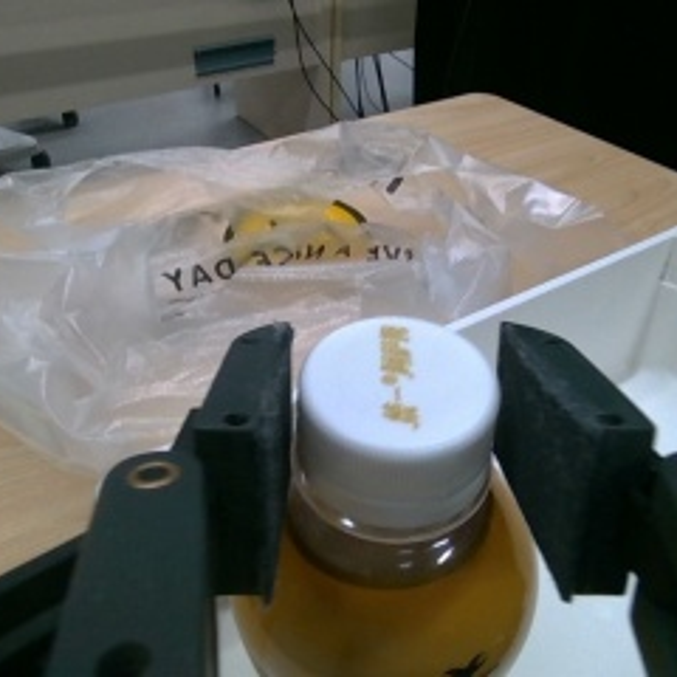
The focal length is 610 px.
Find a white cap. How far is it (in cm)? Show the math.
Location: (399, 401)
Edges: (299, 412), (493, 433)
Span in the image = √((493 − 299)² + (433 − 412)²) = 195 px
Actual span ≈ 2.5 cm
Depth = focal length × actual span ÷ span in the image = 610 × 2.5 ÷ 195 = 7.8 cm
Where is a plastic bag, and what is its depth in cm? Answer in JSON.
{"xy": [356, 207], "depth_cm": 38.6}
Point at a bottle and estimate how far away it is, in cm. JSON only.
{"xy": [407, 571], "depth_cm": 8.2}
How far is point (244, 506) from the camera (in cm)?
7.4
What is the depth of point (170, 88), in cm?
145.4
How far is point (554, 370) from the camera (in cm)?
8.6
